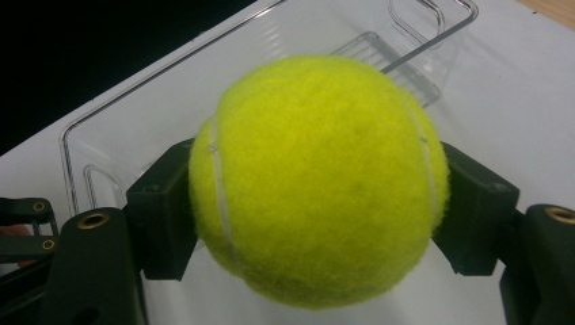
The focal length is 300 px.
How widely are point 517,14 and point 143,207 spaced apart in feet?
1.065

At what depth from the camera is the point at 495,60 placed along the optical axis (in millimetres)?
236

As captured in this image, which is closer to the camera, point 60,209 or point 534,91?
point 534,91

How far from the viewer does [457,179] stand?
0.077m

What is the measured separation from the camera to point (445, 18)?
22.1cm

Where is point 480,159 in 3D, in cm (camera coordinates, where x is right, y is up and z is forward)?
(13.5, 0.2, 20.4)

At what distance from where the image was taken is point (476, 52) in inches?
9.56

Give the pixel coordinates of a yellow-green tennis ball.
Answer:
(319, 179)

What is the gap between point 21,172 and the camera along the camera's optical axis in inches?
11.74

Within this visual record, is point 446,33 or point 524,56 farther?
point 524,56

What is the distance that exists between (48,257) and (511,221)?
204 millimetres

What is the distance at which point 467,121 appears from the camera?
0.218 metres

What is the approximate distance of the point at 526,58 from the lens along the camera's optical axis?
0.230 m

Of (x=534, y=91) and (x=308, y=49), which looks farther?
(x=308, y=49)

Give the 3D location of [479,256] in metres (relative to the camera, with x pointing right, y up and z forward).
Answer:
(0.049, -0.024, 0.074)

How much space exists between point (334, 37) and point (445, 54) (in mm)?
108

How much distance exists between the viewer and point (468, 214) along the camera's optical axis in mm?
73

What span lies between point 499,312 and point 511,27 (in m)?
0.225

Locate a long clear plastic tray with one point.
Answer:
(136, 109)
